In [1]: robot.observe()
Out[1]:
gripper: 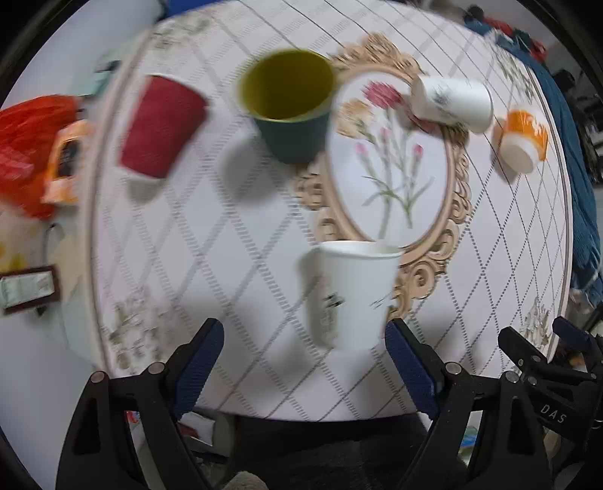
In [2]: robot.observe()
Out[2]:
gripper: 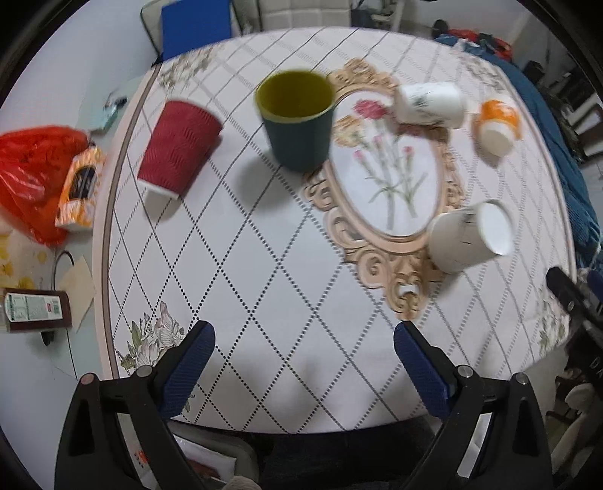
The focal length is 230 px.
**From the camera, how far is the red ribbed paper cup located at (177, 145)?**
~0.211 m

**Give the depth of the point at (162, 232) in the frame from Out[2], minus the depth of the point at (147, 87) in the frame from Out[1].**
0.105 m

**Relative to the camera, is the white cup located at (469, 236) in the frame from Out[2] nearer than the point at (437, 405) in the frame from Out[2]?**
nope

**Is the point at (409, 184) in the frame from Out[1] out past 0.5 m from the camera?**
nope

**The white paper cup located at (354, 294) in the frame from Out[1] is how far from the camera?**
~0.186 m

